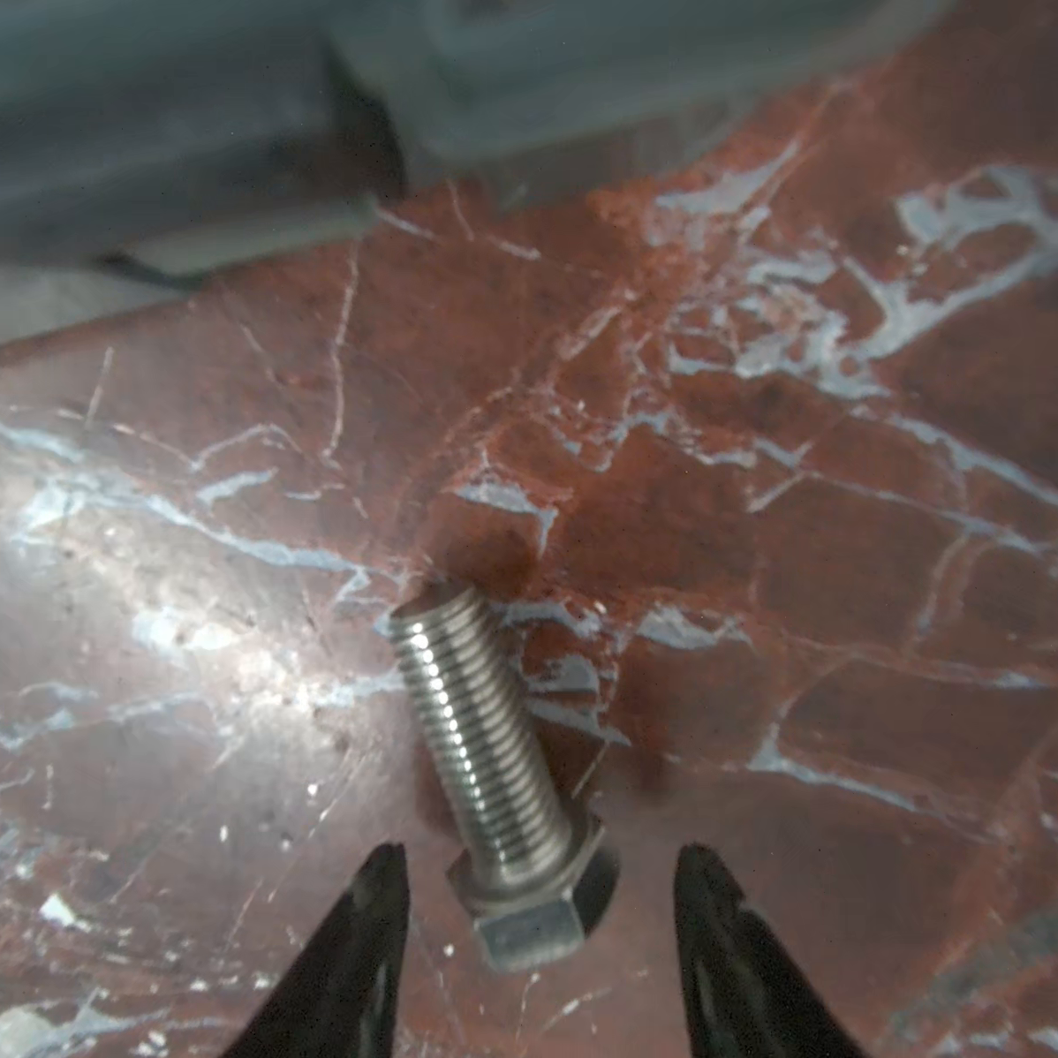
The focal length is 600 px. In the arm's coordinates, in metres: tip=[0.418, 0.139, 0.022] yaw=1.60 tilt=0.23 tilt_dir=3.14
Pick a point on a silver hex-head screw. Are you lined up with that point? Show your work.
Silver hex-head screw: at (487, 760)
Going straight down, the gripper lands at: (526, 874)
Error right in the image ≈ -0.005 m
Error up in the image ≈ 0.020 m
Image right, in the arm's axes = (cos(yaw), sin(yaw)) = (cos(1.60), sin(1.60)) = (-0.029, 1.000)
Image up, in the arm's axes = (-sin(yaw), cos(yaw)) = (-1.000, -0.029)
Move = error right × image right + error up × image up = -0.005 × (-0.029, 1.000) + 0.020 × (-1.000, -0.029) = (-0.020, -0.006) m
Target = tip + move = (0.418, 0.139) + (-0.020, -0.006) = (0.398, 0.133) m
Length of the move = √((-0.020)² + (-0.006)²) = 0.021 m
Lined up (within 0.02 m)? 0.021 ≥ 0.02, so no
